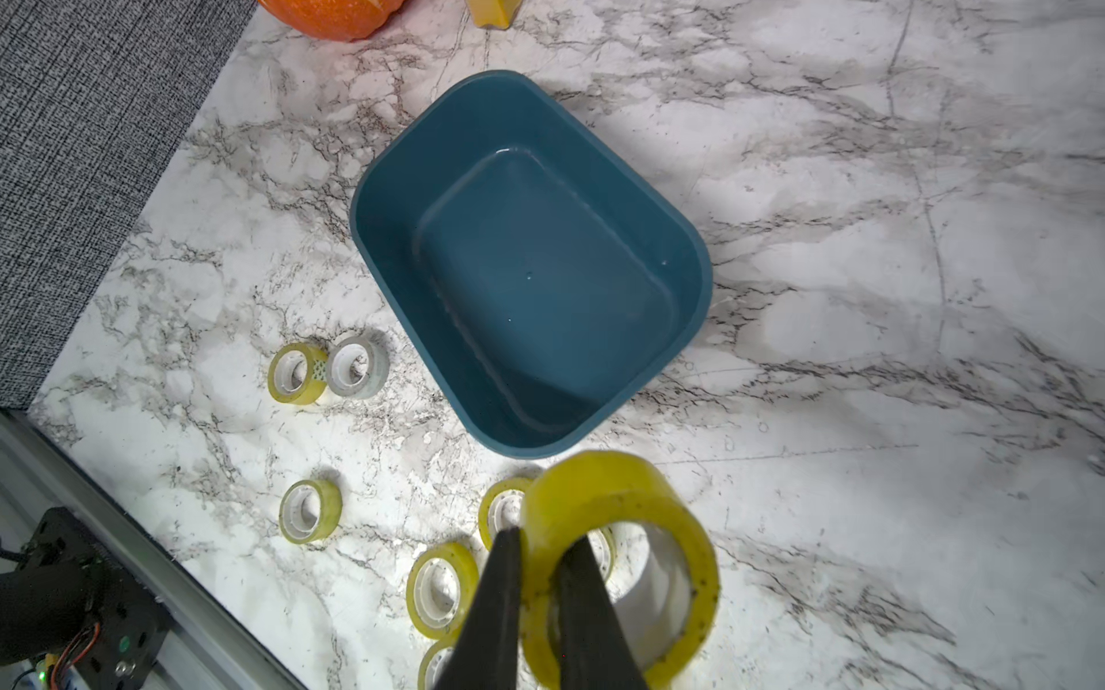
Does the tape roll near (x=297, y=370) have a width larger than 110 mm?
Nope.
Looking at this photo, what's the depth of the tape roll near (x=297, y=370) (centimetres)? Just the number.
34.9
